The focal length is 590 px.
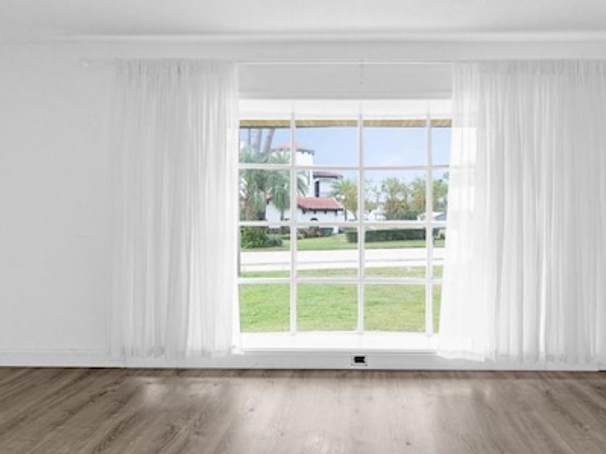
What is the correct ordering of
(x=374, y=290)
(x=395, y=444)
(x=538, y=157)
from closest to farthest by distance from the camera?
1. (x=395, y=444)
2. (x=538, y=157)
3. (x=374, y=290)

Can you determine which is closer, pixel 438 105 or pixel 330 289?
pixel 438 105

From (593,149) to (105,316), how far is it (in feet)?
12.9

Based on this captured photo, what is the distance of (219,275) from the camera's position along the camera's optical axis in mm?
4472

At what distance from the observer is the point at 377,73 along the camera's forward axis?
4.51 m

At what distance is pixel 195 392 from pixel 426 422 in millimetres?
1587

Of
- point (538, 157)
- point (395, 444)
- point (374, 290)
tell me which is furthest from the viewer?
point (374, 290)

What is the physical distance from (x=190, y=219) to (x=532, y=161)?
8.51 ft

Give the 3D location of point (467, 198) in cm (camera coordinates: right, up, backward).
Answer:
(123, 22, -431)

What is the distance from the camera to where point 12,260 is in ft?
15.9

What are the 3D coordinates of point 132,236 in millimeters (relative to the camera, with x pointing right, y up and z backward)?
(-1273, -65, -4576)

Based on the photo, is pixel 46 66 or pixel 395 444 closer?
pixel 395 444

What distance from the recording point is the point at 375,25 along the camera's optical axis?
4067 mm

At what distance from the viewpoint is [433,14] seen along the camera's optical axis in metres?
3.81

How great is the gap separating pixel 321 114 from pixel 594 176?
2226mm

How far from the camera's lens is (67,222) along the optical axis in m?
4.78

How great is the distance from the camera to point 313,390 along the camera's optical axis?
4055 millimetres

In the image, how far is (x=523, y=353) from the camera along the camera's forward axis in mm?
4265

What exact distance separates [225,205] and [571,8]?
2766 millimetres

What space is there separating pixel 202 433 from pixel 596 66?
12.2 ft

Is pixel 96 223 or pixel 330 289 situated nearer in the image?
pixel 96 223

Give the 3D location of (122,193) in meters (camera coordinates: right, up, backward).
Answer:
(-1.36, 0.26, -4.59)

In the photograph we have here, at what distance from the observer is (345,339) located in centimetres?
492
